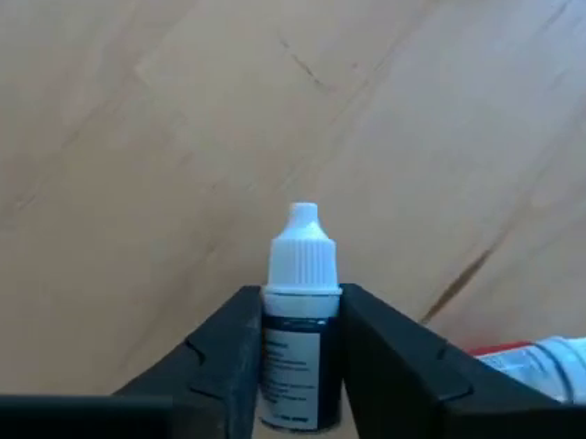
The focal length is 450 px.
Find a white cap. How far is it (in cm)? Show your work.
Position in the image: (302, 257)
Edge pixels: (270, 248), (336, 248)
Apparent size = 336 − 270 = 66 px
Physical size ≈ 1.5 cm
Depth = focal length × physical size ÷ apparent size = 450 × 1.5 ÷ 66 = 10.2 cm
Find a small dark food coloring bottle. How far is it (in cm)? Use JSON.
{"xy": [298, 336], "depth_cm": 9.4}
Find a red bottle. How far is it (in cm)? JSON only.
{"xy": [553, 364], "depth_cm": 10.0}
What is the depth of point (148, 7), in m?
0.116
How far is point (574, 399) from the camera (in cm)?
9.8
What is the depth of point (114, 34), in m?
0.114
